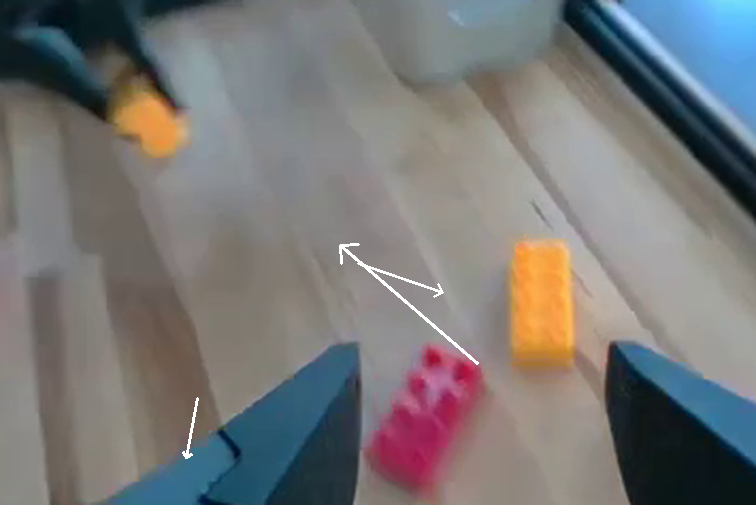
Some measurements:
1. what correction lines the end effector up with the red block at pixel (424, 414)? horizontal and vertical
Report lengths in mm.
Needs 11mm left and 130mm down to point at the red block at pixel (424, 414).
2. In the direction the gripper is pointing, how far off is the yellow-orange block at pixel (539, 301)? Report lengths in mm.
231mm.
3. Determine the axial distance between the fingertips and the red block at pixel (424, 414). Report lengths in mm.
I'd say 183mm.
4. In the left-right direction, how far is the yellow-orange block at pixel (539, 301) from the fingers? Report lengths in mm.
Estimate: 48mm right.
